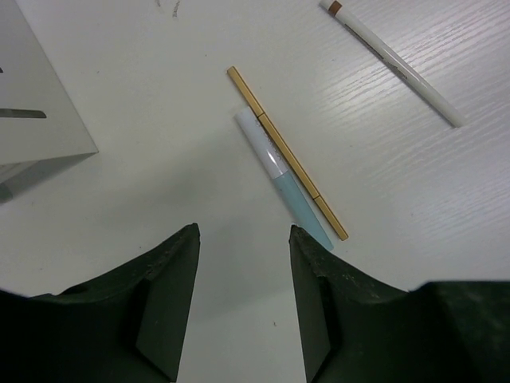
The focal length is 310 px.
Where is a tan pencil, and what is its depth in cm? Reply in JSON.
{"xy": [233, 72], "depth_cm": 22.4}
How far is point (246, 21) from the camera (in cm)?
21.8
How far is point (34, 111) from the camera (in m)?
0.208
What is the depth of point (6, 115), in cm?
18.7
